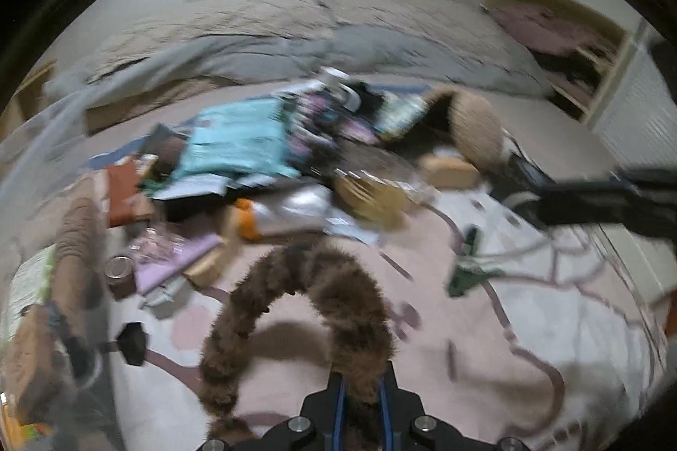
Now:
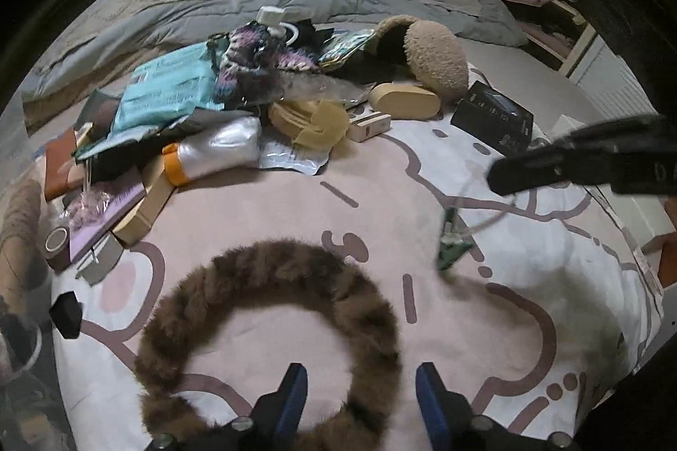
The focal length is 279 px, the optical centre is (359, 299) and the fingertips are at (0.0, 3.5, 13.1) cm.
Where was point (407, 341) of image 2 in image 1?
[447, 394]
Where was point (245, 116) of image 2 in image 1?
[315, 184]
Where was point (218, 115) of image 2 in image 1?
[293, 181]
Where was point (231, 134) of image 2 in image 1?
[304, 201]
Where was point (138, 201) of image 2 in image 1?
[212, 249]
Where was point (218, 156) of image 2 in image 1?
[291, 220]
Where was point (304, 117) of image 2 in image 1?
[367, 190]
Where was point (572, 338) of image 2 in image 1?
[577, 392]
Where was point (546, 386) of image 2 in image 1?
[553, 430]
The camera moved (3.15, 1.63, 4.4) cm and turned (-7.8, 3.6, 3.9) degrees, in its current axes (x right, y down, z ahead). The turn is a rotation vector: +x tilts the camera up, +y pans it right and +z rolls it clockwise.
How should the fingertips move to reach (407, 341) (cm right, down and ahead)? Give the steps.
In image 1: (447, 394)
Lens distortion: too large to triangulate
Estimated depth ≈ 17.2 cm
Right of the camera = (x − centre x) × depth ÷ focal length = (407 − 359) × 17.2 ÷ 279 = 3.0 cm
Down from the camera = (y − centre y) × depth ÷ focal length = (341 − 299) × 17.2 ÷ 279 = 2.6 cm
Offset = (right, down, depth) − fingertips = (3.0, 2.6, 17.2) − (0.0, 3.5, 13.1) = (3.0, -0.9, 4.1) cm
Between the fingers? no
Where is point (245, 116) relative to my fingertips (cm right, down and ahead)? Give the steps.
In image 1: (315, 184)
Lens distortion: too large to triangulate
Estimated depth ≈ 18.5 cm
Right of the camera ≈ -9.6 cm
Down from the camera ≈ -15.5 cm
Offset = (right, down, depth) − fingertips = (-9.6, -15.5, 18.5) − (0.0, 3.5, 13.1) = (-9.6, -19.0, 5.4) cm
Between the fingers? no
